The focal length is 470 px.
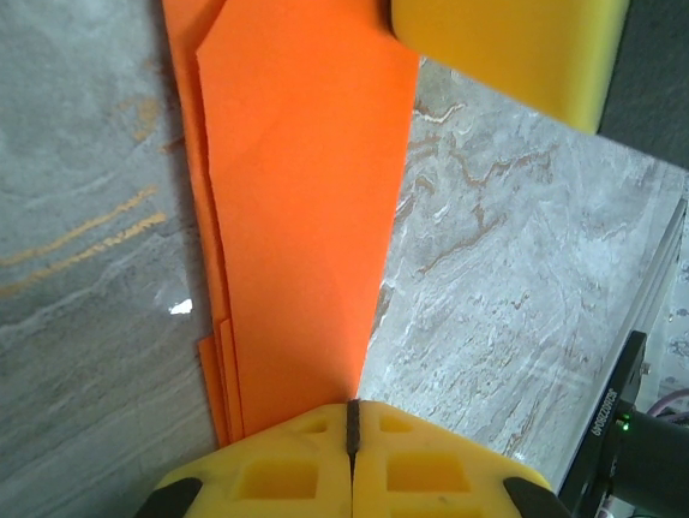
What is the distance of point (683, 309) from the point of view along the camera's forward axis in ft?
1.890

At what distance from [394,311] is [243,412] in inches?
1.70

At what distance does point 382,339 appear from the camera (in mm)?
105

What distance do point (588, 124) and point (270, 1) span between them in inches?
1.87

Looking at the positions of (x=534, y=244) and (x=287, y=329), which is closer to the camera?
(x=287, y=329)

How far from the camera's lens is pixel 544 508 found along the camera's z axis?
2.17 inches

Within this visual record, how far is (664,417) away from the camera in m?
0.544

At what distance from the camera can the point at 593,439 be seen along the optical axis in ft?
1.028

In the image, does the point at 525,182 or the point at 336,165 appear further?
the point at 525,182

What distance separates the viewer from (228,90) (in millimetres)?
62

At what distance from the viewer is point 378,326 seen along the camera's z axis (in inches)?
4.05

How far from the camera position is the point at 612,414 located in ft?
1.074

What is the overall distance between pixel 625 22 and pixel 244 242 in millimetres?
59

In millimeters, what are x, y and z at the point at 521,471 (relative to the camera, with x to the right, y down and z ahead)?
(24, 29, 64)

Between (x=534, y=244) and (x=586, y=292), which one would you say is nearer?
(x=534, y=244)

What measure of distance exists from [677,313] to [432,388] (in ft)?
1.966

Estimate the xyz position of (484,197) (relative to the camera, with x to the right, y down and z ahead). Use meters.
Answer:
(0.039, -0.017, 0.130)

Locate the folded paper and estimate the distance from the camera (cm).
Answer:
(303, 203), 7.7 cm
